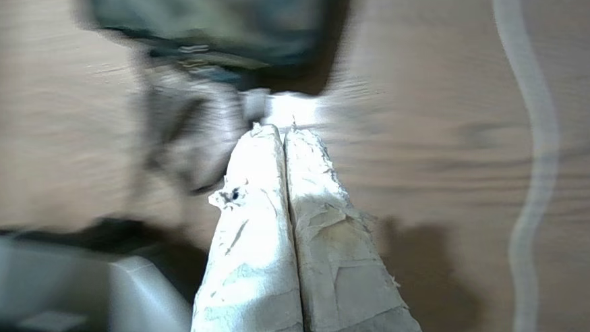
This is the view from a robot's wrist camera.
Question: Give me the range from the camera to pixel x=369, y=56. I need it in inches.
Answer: Approximately 27.4 inches

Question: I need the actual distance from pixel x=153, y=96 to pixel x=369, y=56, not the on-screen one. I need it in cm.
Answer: Approximately 35.9 centimetres

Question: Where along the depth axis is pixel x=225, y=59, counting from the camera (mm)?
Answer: Approximately 552 millimetres

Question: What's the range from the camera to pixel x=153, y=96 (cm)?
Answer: Approximately 71.7 centimetres

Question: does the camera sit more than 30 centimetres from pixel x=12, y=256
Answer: Yes

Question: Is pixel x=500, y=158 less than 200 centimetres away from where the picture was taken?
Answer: Yes

